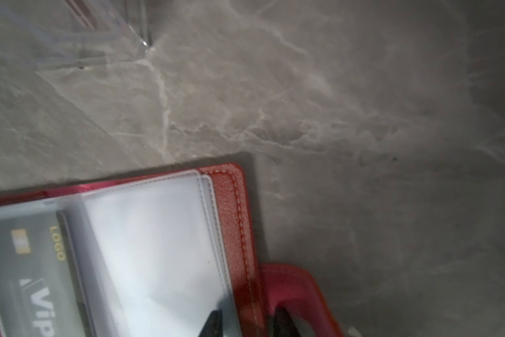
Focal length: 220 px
For the strap at pixel (310, 285) and the dark card at pixel (40, 300), which is farther from the gripper's fingertips? Answer: dark card
Compared with the empty sleeve at pixel (162, 261), which side is the dark card at pixel (40, 300) on in the image, left or right? Answer: left
